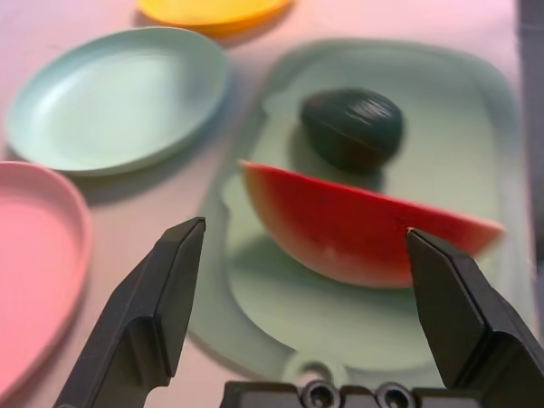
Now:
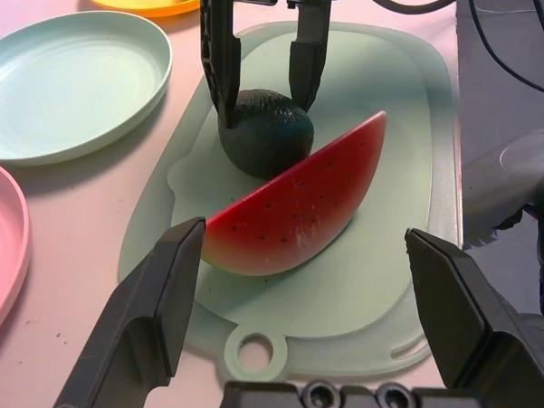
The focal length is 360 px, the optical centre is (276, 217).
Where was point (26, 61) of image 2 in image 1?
[88, 74]
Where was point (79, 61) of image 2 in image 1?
[136, 75]
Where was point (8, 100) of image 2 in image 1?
[70, 112]
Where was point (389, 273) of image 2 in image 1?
hidden
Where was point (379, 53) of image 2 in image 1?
[437, 72]
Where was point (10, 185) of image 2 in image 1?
[73, 196]
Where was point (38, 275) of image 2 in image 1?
[97, 285]
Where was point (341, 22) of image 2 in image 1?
[396, 39]
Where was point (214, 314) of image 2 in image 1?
[273, 336]
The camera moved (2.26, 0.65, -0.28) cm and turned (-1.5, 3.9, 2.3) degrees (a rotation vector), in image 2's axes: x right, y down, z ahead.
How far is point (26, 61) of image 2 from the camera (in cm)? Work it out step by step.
In image 1: (88, 74)
Lens distortion: small
With the camera's turn undone = (88, 74) rotated by (1.5, -3.9, -2.3) degrees = (47, 66)
Parallax in x = 47 − 26 = 21 px
Pixels from centre = 47 − 276 = -229 px
Depth = (focal length × move right − pixels from centre × move ahead) ÷ parallax = (360 × 2.26 − (-229) × (-0.28)) ÷ 21 = (813.6 − 64.12) ÷ 21 = 749.48 ÷ 21 = 35.7 cm
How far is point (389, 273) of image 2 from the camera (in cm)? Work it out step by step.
In image 1: hidden, so can't triangulate
Estimated depth ≈ 21.0 cm
